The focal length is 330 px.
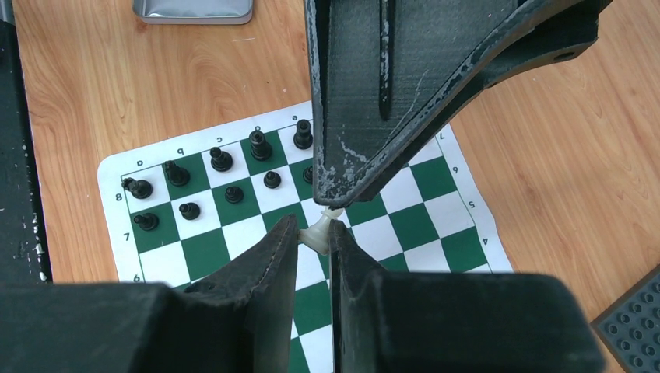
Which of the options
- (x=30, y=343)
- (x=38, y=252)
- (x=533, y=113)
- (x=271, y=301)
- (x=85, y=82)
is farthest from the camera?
(x=533, y=113)

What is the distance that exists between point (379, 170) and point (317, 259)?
0.669ft

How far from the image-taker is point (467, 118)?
34.4 cm

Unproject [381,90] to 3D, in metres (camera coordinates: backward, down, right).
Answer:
(-0.106, -0.030, 0.017)

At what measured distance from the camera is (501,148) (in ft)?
1.110

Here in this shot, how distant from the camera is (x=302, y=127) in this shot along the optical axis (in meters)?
0.293

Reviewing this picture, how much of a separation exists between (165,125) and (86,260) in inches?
5.42

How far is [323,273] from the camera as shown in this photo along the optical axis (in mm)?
297

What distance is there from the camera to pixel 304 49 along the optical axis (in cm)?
34.8

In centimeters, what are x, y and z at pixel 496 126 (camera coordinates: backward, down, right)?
(-34.4, -6.0, 17.6)

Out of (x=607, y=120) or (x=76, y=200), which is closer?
(x=76, y=200)

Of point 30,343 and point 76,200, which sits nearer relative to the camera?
point 30,343

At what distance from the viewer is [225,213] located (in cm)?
30.2

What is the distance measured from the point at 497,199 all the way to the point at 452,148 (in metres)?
0.066

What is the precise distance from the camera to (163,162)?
30.8cm

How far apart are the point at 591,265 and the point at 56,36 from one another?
0.572 meters

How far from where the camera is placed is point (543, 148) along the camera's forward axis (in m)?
0.342

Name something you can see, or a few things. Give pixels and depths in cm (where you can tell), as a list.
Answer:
- board (113, 225): 29.3 cm
- tabletop (117, 93): 32.1 cm
- tin (190, 9)
